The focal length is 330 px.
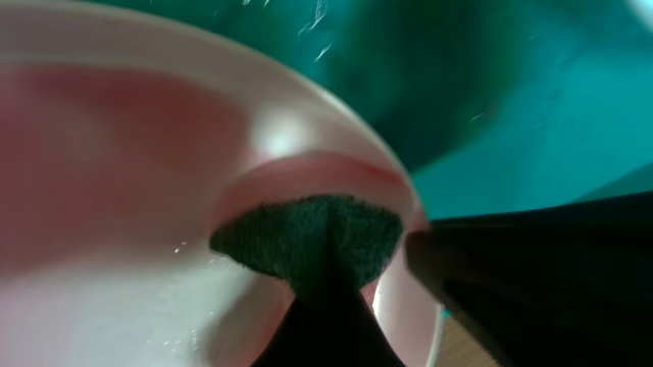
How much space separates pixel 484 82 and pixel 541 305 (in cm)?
8.0

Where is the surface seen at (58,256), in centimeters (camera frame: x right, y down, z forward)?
(-6.6, 1.8, 8.1)

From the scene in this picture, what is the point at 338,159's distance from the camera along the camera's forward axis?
94mm

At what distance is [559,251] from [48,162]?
0.368 ft

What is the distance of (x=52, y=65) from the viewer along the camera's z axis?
0.223ft

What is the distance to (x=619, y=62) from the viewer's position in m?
0.14

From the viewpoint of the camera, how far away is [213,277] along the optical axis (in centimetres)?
9.5

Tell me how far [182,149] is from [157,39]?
0.084 ft

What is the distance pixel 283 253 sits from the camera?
0.270 feet

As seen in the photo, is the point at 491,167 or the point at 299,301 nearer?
the point at 299,301

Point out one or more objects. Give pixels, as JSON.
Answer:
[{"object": "sponge", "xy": [305, 240]}]

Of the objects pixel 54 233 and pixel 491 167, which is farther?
pixel 491 167

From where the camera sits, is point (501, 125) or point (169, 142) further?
point (501, 125)

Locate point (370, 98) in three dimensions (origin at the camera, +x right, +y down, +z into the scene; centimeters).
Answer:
(1.3, -2.7, 10.4)

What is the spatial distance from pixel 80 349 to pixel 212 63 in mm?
83

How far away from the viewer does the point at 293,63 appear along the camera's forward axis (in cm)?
9.1

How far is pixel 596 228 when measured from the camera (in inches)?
2.64

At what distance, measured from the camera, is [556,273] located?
64 millimetres
